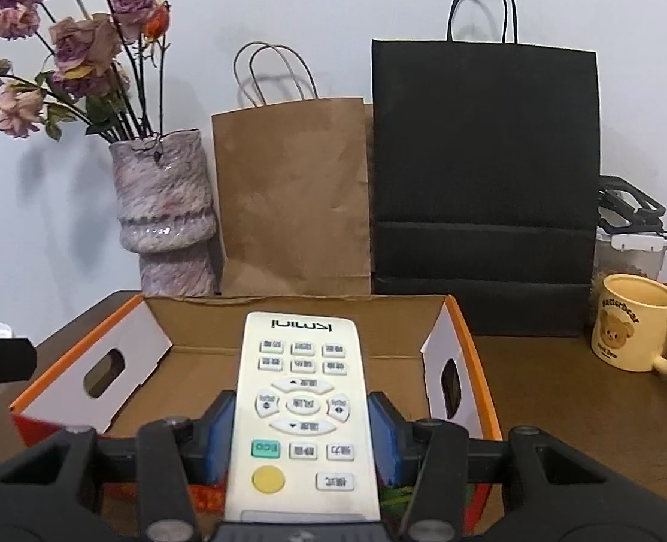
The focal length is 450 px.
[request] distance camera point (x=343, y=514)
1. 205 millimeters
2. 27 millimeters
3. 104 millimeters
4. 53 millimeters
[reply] 3. 104 millimeters
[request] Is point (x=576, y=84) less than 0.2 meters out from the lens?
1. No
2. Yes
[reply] 1. No
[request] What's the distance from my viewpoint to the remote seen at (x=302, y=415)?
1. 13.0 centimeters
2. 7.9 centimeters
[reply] 1. 13.0 centimeters
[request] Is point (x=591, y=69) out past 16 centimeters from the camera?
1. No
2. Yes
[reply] 2. Yes
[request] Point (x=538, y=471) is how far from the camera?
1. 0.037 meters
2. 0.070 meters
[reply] 2. 0.070 meters
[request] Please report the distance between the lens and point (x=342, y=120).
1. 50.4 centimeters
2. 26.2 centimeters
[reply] 1. 50.4 centimeters
